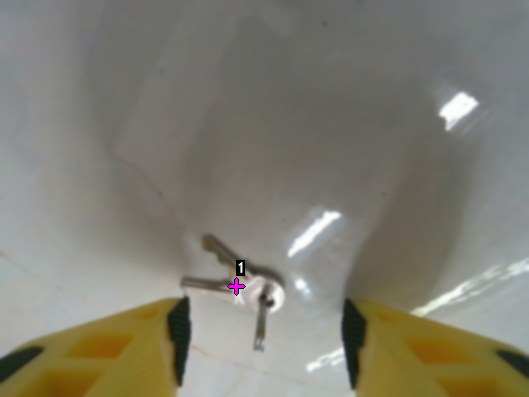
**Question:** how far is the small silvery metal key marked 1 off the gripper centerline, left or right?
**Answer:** Left by 0.01 meters.

